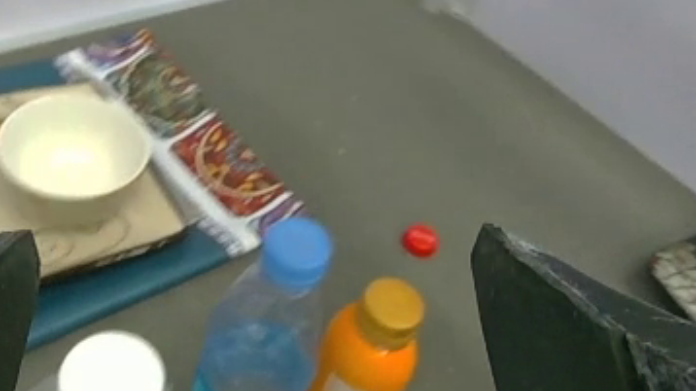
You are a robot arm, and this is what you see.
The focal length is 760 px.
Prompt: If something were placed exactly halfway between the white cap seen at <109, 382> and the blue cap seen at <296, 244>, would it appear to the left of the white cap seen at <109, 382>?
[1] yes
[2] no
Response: [2]

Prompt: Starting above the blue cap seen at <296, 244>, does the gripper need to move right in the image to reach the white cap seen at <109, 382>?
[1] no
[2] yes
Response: [1]

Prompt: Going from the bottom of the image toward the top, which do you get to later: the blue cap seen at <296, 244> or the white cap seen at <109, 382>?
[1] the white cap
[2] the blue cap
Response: [2]

